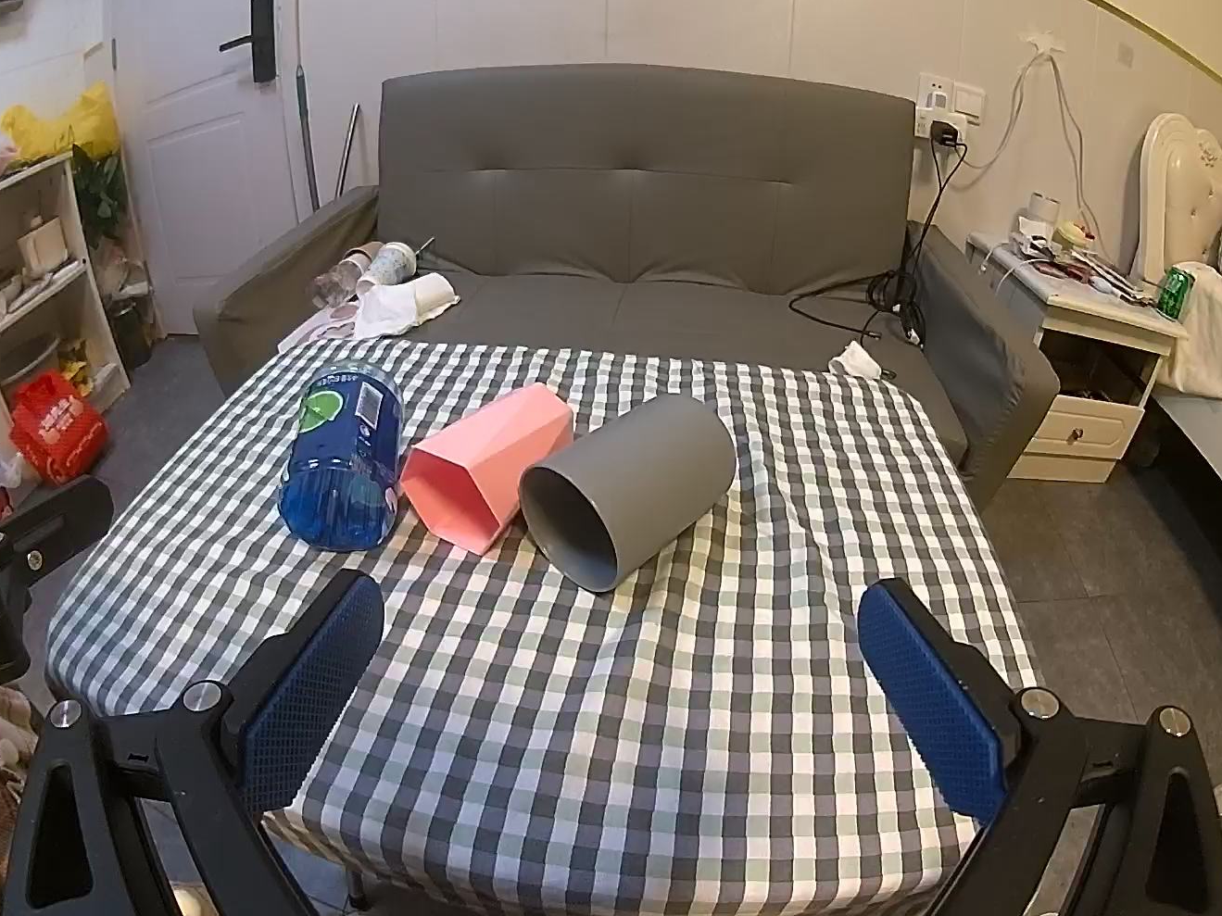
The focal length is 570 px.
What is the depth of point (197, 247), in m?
1.400
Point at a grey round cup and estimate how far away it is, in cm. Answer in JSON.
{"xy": [600, 507], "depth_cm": 24.3}
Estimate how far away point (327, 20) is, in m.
1.015
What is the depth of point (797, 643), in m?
0.251
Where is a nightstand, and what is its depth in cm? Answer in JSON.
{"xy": [1089, 327], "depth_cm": 85.1}
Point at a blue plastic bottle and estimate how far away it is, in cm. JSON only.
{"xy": [337, 502], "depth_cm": 26.8}
